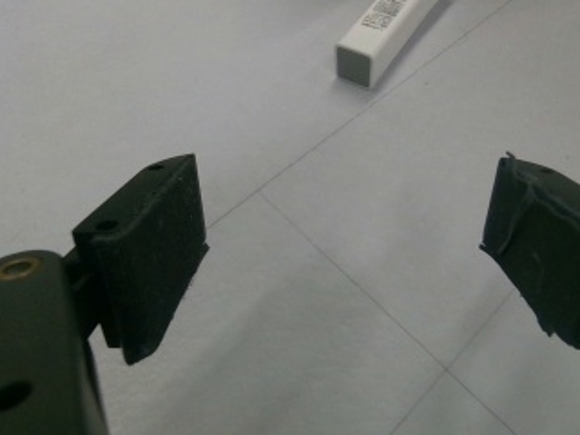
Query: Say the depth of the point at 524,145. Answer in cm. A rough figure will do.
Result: 16
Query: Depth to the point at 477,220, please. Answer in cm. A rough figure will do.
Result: 14
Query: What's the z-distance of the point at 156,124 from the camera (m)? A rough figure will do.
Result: 0.18
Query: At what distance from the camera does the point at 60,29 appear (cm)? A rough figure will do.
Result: 23
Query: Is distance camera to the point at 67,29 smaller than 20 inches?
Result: yep
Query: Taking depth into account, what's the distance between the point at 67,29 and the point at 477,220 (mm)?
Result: 237
